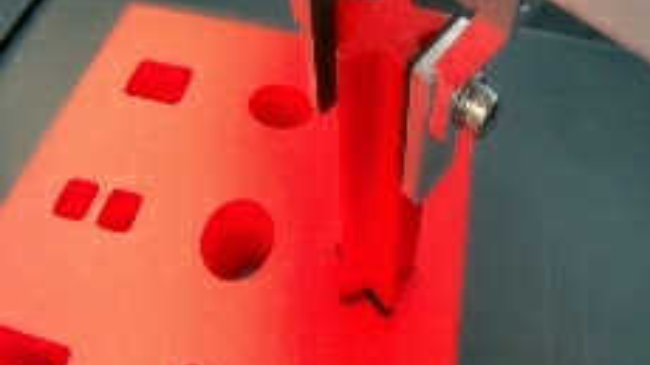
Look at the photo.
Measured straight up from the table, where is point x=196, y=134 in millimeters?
49
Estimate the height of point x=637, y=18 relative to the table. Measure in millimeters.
191
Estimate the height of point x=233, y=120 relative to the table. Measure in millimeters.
50
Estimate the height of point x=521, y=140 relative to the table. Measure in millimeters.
0
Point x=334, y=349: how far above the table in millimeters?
49
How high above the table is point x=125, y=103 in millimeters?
49
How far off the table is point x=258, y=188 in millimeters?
49
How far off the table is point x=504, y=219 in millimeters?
0
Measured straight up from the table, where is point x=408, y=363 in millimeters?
49
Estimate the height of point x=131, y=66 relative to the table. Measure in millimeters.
49
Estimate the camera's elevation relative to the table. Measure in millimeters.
230
